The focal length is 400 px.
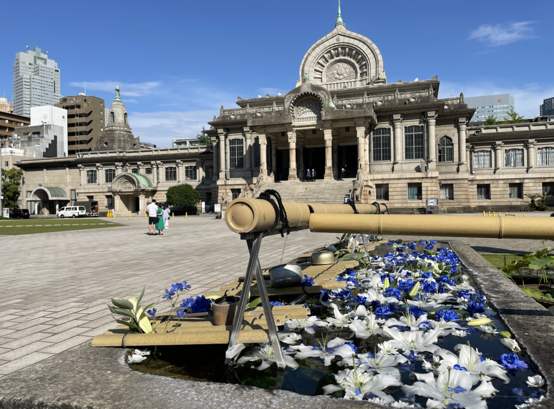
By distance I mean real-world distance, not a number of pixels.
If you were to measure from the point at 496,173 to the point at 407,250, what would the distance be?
39.4m

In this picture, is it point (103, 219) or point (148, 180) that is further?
point (148, 180)

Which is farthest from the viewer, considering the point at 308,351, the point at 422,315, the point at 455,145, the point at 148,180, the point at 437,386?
the point at 148,180

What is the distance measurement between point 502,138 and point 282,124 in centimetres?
2345

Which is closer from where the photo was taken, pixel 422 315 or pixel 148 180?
pixel 422 315

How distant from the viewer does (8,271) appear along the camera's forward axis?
8.77 meters

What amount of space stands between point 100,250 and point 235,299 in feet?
34.1

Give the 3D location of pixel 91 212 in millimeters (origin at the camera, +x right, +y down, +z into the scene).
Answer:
(-25687, 1084, 55406)

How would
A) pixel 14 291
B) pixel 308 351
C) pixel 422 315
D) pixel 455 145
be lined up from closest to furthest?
pixel 308 351
pixel 422 315
pixel 14 291
pixel 455 145

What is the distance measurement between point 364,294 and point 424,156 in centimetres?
3679

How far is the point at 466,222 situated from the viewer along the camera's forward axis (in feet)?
8.54

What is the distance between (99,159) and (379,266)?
57.8 metres

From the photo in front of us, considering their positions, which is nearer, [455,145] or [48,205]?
[455,145]

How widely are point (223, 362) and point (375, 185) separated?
124 feet

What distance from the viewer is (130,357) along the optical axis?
9.14ft

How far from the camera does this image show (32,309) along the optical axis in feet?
17.7

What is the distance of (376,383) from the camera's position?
91.6 inches

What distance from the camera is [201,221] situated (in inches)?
1318

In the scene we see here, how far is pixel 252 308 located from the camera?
3473mm

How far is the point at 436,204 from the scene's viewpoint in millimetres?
34688

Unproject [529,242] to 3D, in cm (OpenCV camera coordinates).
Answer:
(748, 113, 1188)

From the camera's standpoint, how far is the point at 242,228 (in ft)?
7.19

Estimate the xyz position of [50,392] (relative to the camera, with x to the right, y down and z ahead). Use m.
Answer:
(-1.17, 0.97, 2.08)
